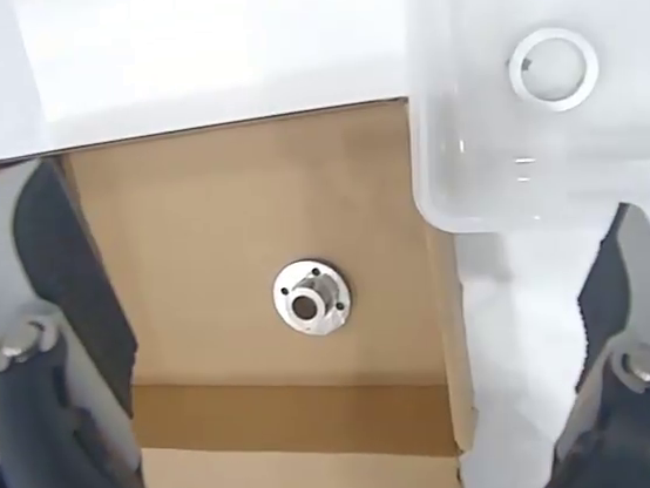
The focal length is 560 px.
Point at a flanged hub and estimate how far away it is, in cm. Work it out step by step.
Position in the image: (310, 296)
Edge pixels: (272, 297), (352, 297)
Apparent size = 352 - 272 = 80 px
Actual size ≈ 5.6 cm
Depth = focal length · actual size / apparent size = 560 · 5.6 / 80 = 39.2 cm
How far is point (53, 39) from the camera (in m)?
0.418
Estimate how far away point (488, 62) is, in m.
0.338
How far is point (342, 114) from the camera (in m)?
0.369
